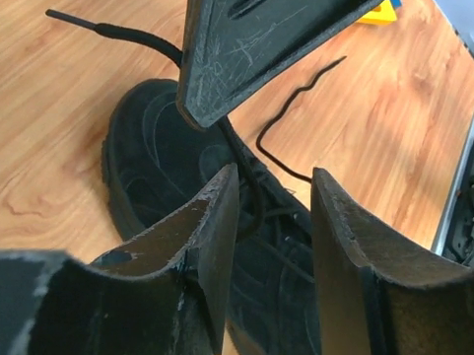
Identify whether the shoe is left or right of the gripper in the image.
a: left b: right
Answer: a
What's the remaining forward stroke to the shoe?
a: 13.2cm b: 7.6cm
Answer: b
